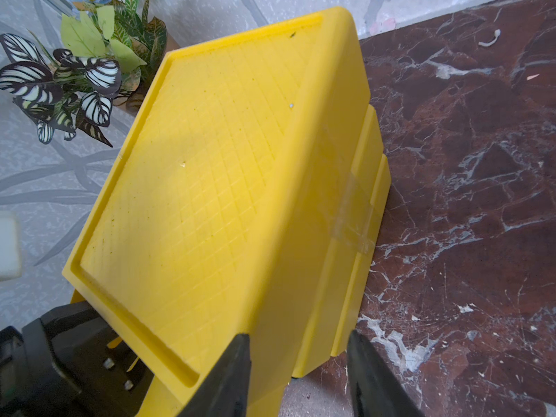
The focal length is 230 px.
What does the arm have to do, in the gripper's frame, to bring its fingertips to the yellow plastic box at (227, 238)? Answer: 38 millimetres left; 21 millimetres up; 41 millimetres forward
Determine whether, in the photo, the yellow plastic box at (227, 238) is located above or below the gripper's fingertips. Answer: above
